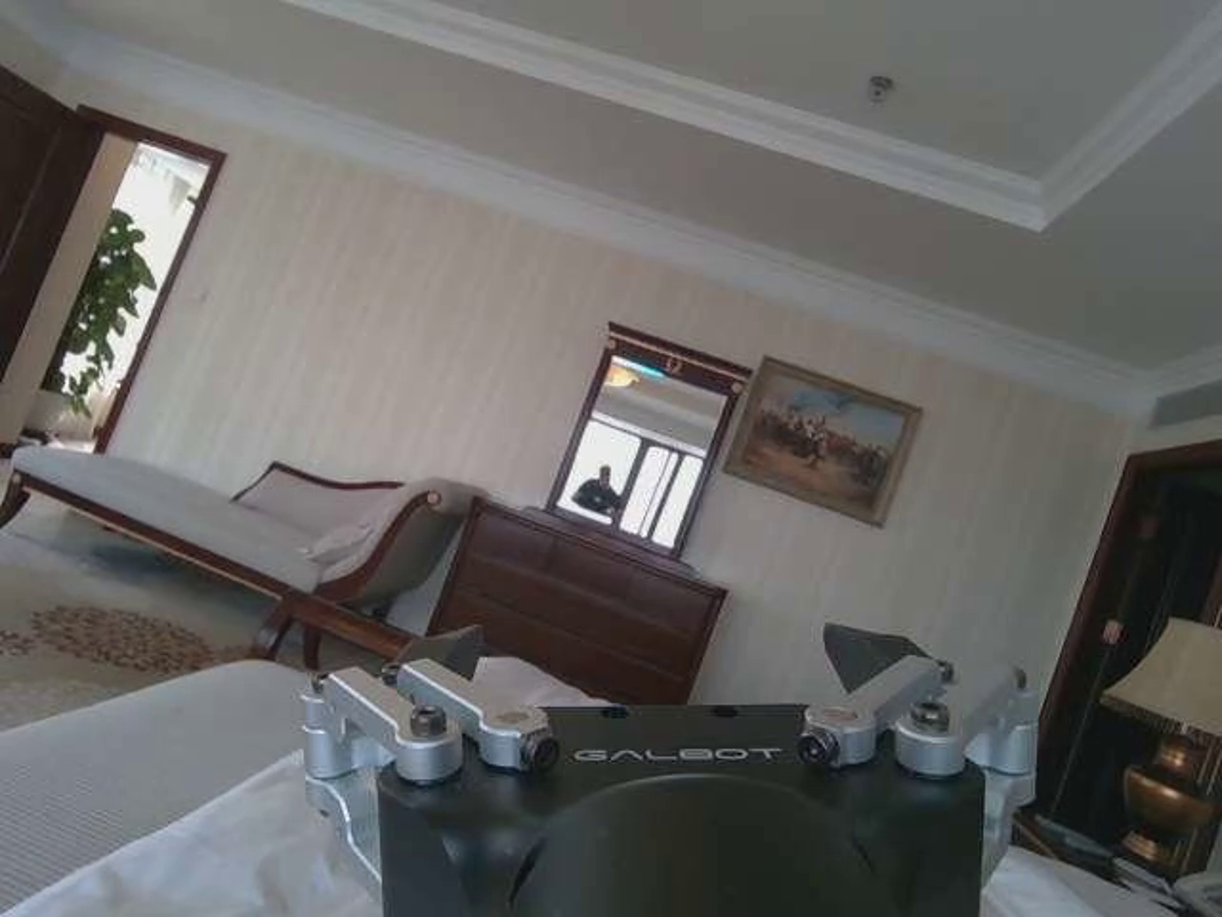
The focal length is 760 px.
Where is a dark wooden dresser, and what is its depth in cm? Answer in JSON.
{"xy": [617, 619], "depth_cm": 317.3}
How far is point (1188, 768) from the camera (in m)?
2.171
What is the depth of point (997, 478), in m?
3.543
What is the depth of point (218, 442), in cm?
387.6
